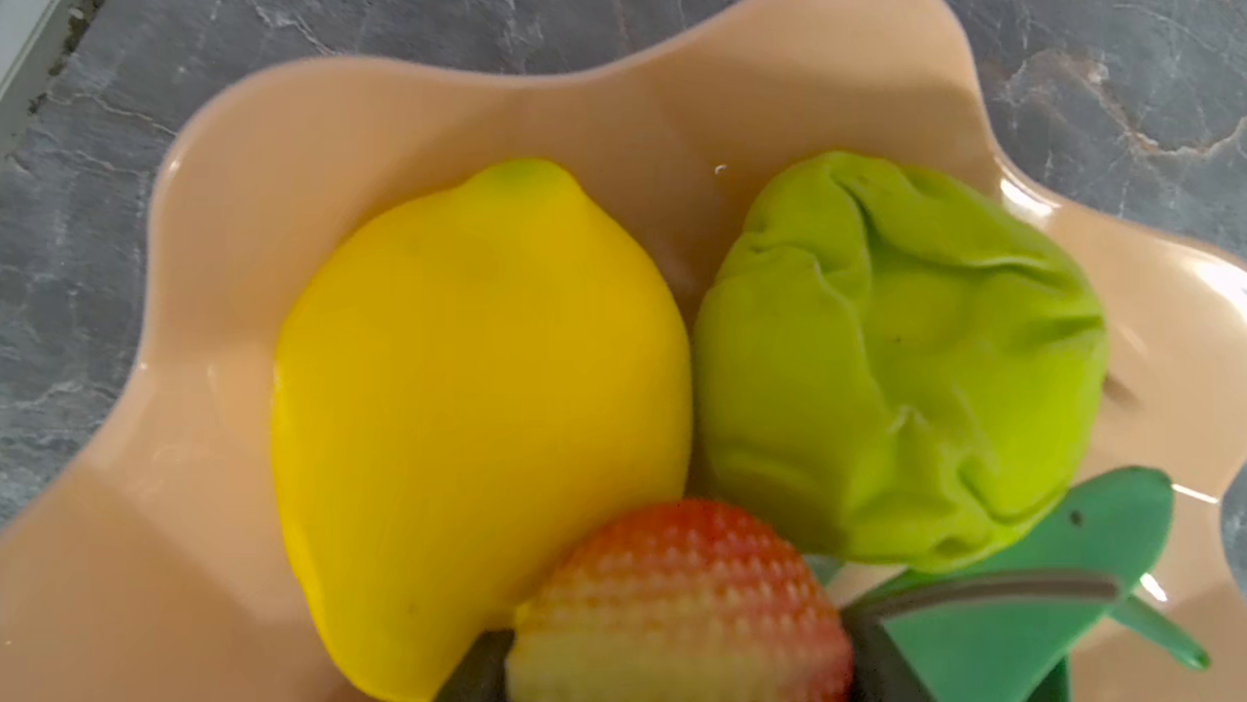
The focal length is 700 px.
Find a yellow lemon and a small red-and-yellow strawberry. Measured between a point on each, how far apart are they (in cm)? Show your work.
Yellow lemon: at (481, 417), depth ~ 8.5 cm
Small red-and-yellow strawberry: at (681, 685), depth ~ 7.3 cm
Offset across the image ~ 3.4 cm
Depth offset = 8.5 - 7.3 = 1.2 cm
Total distance = sqrt(offset across the image**2 + depth offset**2) = sqrt(3.4**2 + 1.2**2) = 3.6 cm
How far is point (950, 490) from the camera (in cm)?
9.3
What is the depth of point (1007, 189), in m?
0.13
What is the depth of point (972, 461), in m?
0.09
